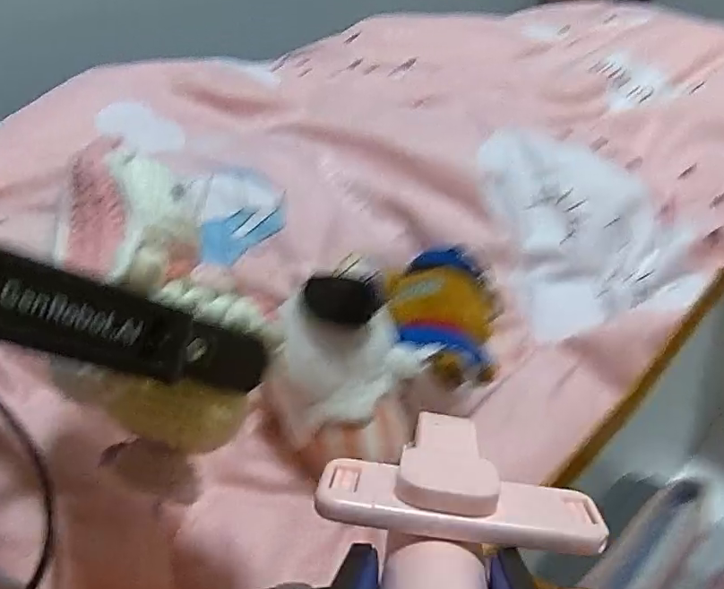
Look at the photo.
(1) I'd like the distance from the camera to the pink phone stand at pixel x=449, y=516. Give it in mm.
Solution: Roughly 126 millimeters.
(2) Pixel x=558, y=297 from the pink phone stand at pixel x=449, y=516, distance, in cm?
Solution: Around 38 centimeters, point to point.
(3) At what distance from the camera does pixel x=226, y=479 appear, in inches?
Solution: About 14 inches from the camera.
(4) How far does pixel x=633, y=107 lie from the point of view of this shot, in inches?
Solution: Maybe 29 inches.
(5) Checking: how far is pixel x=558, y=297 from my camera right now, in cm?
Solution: It's roughly 48 centimeters from the lens.
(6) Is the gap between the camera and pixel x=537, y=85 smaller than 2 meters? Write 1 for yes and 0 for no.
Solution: 1
